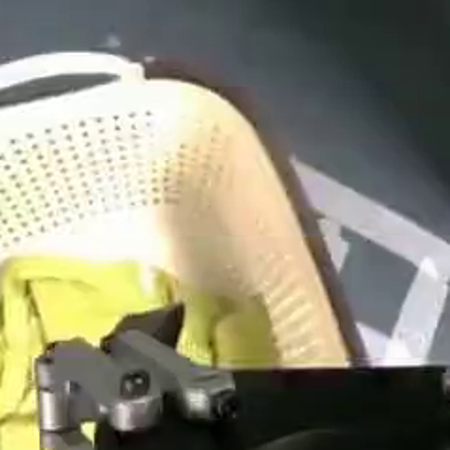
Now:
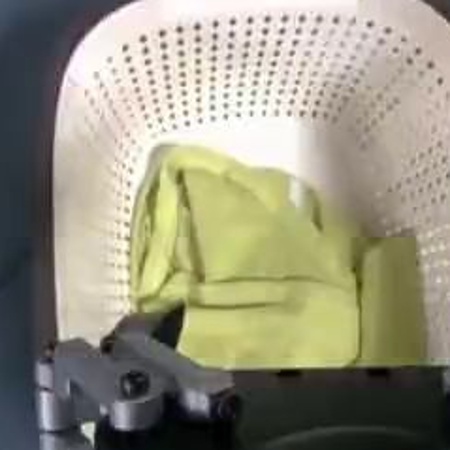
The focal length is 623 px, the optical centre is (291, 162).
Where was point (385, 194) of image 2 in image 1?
[235, 263]
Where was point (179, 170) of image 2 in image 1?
[25, 281]
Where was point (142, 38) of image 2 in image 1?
out of view
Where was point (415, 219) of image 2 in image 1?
[259, 283]
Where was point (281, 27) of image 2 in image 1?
[82, 131]
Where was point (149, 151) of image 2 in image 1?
out of view
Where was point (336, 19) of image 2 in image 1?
[131, 115]
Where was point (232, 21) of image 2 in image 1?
[29, 135]
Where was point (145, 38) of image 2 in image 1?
out of view
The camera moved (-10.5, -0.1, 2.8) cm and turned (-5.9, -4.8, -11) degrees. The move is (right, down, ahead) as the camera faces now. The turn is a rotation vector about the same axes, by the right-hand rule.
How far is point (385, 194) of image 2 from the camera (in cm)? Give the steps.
Match in image 1: (235, 263)
Lens distortion: small
Corrected for the turn = (235, 263) rotated by (5.9, 4.8, 11) degrees = (276, 191)
Disparity in x = 276 - 385 = -109 px
Pixels from centre = 276 - 291 = -15 px
Depth = (focal length * move right - pixels from centre * move ahead) / disparity = (623 * (-10.5) - (-15) * 2.8) / (-109) = (-6541.5 - (-42)) / (-109) = -6499.5 / (-109) = 59.6 cm
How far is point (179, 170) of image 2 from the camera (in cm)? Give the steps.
Match in image 1: (25, 281)
Lens distortion: small
Corrected for the turn = (25, 281) rotated by (5.9, 4.8, 11) degrees = (76, 168)
Disparity in x = 76 - 179 = -103 px
Pixels from centre = 76 - 291 = -215 px
Depth = (focal length * move right - pixels from centre * move ahead) / disparity = (623 * (-10.5) - (-215) * 2.8) / (-103) = (-6541.5 - (-602)) / (-103) = -5939.5 / (-103) = 57.7 cm
